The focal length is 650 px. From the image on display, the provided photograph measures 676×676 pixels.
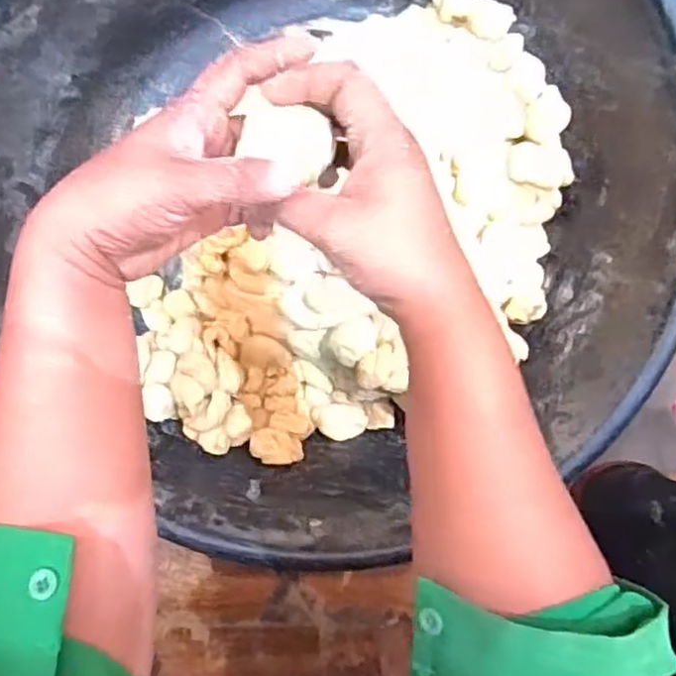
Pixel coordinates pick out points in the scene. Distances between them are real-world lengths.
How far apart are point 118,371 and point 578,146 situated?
45.3cm

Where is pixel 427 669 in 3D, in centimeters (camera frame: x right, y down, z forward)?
(4.0, 15.2, 30.2)

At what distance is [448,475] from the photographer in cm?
31.3

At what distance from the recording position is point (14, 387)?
281mm

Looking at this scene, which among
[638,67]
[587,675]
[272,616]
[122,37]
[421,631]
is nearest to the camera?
[587,675]

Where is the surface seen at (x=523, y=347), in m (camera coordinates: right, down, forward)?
(0.161, 0.009, 0.590)

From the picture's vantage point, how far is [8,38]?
0.47 meters

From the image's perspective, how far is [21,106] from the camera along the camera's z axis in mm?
507

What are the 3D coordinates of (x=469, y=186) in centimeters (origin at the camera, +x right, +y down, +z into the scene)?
(11.1, -13.0, 57.5)

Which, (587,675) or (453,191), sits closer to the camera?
(587,675)

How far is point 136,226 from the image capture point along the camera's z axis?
288mm

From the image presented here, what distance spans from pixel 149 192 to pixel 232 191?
3.8 centimetres

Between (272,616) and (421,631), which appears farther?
(272,616)

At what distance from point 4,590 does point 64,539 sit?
0.03m

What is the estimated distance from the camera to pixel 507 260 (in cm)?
58.8

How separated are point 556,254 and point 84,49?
0.45 m

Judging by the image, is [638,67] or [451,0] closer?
[638,67]

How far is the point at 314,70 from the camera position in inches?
11.89

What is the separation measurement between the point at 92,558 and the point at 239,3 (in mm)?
514

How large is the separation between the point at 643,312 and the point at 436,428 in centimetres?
27.0

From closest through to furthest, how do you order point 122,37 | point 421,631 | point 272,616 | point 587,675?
point 587,675, point 421,631, point 122,37, point 272,616

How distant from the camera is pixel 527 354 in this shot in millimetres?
588

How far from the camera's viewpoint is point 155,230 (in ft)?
0.95
